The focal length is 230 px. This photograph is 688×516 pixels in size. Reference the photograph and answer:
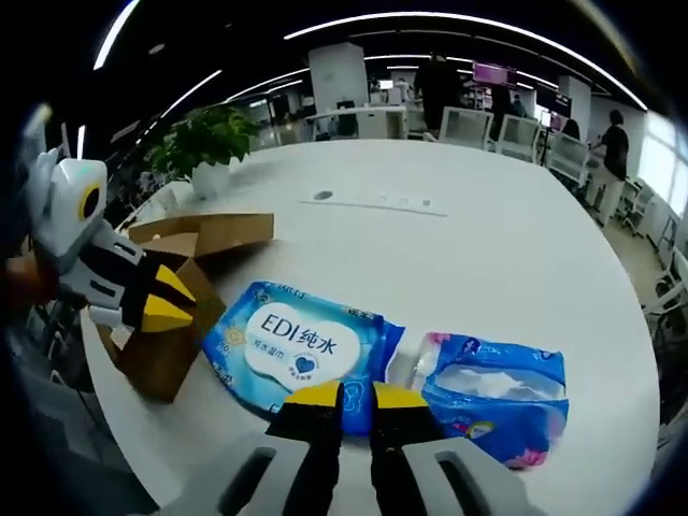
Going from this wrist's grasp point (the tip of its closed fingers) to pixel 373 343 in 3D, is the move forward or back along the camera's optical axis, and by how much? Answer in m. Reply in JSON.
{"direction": "forward", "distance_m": 0.051}

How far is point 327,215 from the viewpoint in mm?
393

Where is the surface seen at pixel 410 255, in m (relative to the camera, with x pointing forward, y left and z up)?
(0.295, -0.074, 0.027)

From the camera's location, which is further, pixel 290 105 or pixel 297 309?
pixel 290 105

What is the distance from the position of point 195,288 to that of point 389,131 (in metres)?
3.19

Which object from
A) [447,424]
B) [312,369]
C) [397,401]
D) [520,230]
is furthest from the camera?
[520,230]

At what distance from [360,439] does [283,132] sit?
5490 millimetres

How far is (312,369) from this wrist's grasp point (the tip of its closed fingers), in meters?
0.06

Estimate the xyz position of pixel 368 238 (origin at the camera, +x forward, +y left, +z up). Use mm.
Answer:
(331, -20, 55)

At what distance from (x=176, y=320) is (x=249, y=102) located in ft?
22.08

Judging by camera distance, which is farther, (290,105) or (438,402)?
(290,105)

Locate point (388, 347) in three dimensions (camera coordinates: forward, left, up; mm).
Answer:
(169, -26, -56)

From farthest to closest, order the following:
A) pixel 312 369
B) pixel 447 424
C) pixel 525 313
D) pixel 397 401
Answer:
pixel 525 313
pixel 312 369
pixel 447 424
pixel 397 401

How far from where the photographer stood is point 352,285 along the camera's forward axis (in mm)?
268

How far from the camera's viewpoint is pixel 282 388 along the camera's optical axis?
15.7 centimetres

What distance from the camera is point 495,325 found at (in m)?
0.20

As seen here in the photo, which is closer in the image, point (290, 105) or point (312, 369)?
point (312, 369)

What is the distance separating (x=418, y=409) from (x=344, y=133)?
15.794ft

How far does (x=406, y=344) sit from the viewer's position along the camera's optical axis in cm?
20.6

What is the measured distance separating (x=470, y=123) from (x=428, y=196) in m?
1.63

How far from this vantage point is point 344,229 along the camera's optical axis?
0.36m

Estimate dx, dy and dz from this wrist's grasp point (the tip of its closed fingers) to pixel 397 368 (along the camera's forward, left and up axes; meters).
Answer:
(0.063, -0.027, -0.028)

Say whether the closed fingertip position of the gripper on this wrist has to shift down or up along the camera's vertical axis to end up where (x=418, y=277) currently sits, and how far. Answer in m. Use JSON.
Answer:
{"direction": "up", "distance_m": 0.052}

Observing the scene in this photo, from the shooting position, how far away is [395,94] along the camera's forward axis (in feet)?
13.20

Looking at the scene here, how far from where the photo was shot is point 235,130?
505 mm

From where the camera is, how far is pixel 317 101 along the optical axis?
417.8 cm

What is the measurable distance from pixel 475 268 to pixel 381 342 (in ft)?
0.57
